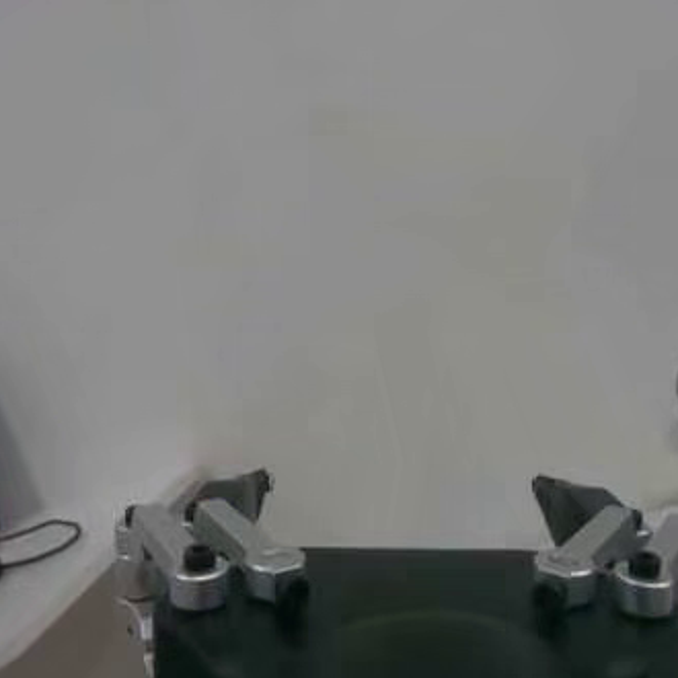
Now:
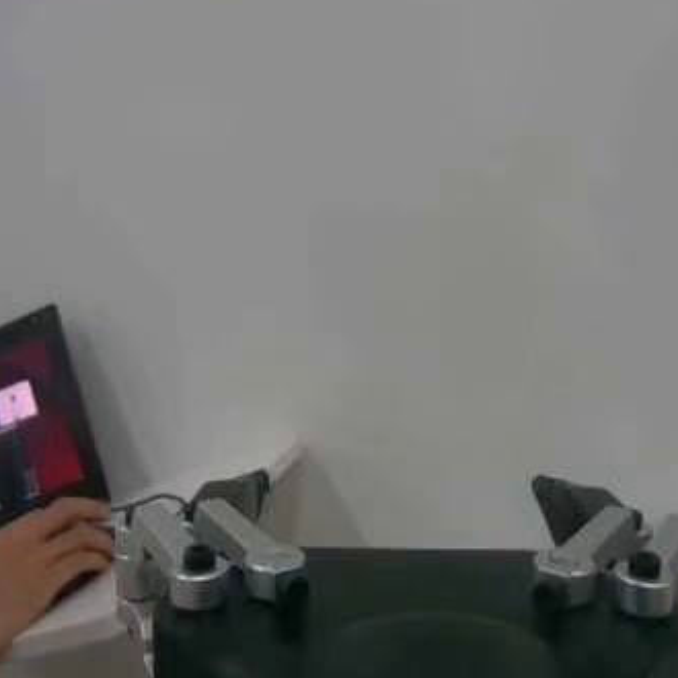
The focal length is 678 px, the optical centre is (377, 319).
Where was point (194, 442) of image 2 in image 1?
[89, 468]
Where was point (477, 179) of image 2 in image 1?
[375, 205]
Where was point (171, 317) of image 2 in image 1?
[65, 339]
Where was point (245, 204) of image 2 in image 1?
[143, 225]
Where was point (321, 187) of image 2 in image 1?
[220, 210]
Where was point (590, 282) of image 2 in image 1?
[483, 307]
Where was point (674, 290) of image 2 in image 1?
[562, 316]
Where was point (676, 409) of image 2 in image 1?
[565, 430]
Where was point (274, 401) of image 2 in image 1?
[172, 425]
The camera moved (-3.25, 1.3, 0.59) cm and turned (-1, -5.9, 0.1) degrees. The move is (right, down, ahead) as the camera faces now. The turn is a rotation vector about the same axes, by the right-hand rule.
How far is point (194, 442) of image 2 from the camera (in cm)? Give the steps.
Match in image 1: (89, 468)
Lens distortion: small
Without the rotation = (89, 468) rotated by (1, 5.9, -0.1) degrees = (169, 451)
Shift in x = 169 - 194 = -25 px
Pixels from centre = 169 - 377 = -208 px
Depth = (focal length · move right - pixels from centre · move ahead) / shift = (678 · (-3.25) - (-208) · 0.59) / (-25) = (-2203.5 - (-122.72)) / (-25) = -2080.78 / (-25) = 83.2 cm
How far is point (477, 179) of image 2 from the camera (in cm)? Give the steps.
Match in image 1: (375, 205)
Lens distortion: small
Without the rotation = (375, 205) rotated by (1, 5.9, -0.1) degrees = (445, 192)
Shift in x = 445 - 477 = -32 px
Pixels from centre = 445 - 377 = 68 px
Depth = (focal length · move right - pixels from centre · move ahead) / shift = (678 · (-3.25) - 68 · 0.59) / (-32) = (-2203.5 - 40.12) / (-32) = -2243.62 / (-32) = 70.1 cm
